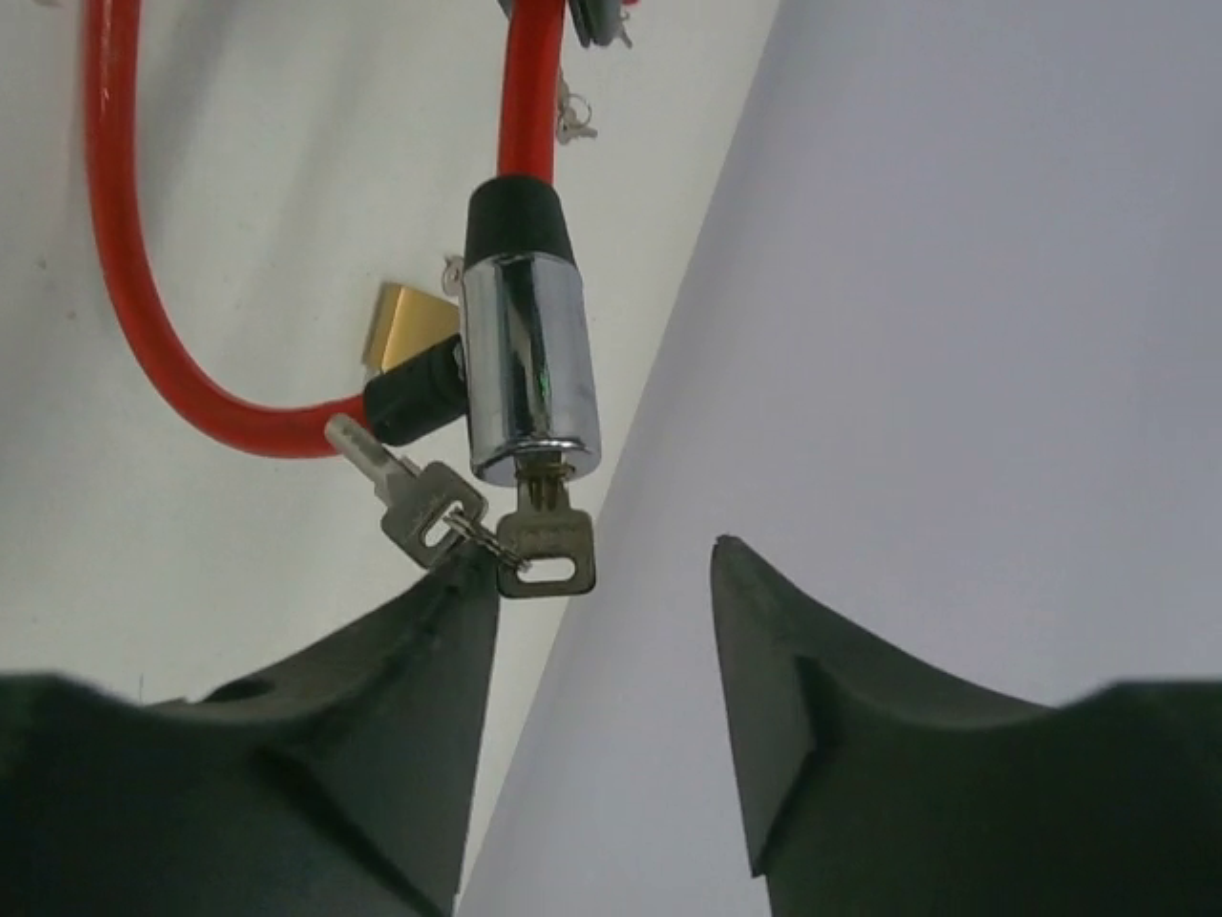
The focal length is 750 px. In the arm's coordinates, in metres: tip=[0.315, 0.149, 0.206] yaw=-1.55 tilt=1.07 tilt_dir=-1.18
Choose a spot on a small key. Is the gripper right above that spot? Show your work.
Small key: at (422, 497)
Spot straight below the gripper: (82, 354)
Gap right in the picture ≈ -0.018 m (measured in the arm's xy plane; from this camera angle, the point appears right of the landing spot)
Gap up in the picture ≈ 0.013 m (measured in the arm's xy plane; from this camera angle, the point appears below the landing spot)
Picture right, in the arm's axes = (cos(yaw), sin(yaw)) = (cos(-1.55), sin(-1.55)) = (0.021, -1.000)
Picture up, in the arm's axes = (-sin(yaw), cos(yaw)) = (1.000, 0.021)
Move = gap right * picture right + gap up * picture up = -0.018 * (0.021, -1.000) + 0.013 * (1.000, 0.021) = (0.013, 0.018) m
Goal = tip + move = (0.315, 0.149) + (0.013, 0.018) = (0.328, 0.167) m
Distance to move = sqrt(0.013^2 + 0.018^2) = 0.022 m
Lined up (within 0.02 m)? 0.022 >= 0.02, so no
